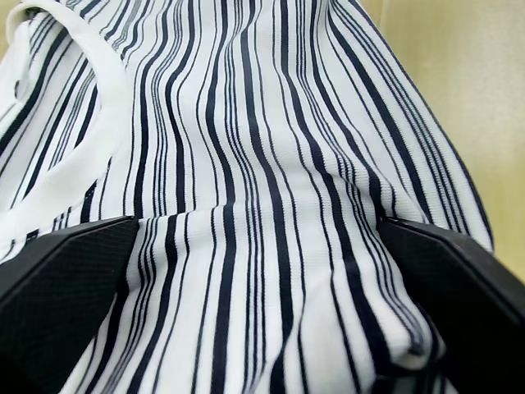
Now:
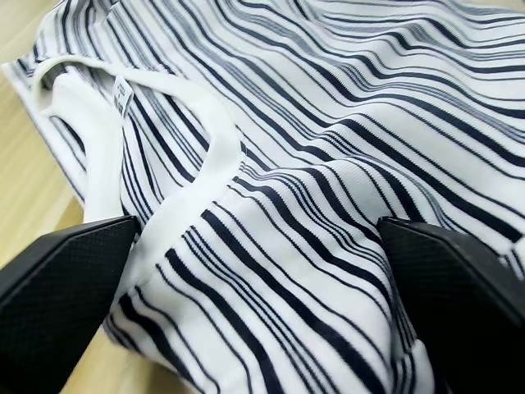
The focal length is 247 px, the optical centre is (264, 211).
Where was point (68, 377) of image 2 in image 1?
on the gripper
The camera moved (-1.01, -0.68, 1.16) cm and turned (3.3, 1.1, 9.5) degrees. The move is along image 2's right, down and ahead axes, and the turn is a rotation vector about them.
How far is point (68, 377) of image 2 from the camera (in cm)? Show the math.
In image 1: it moves with the camera, so can't triangulate
Depth ≈ 6.2 cm
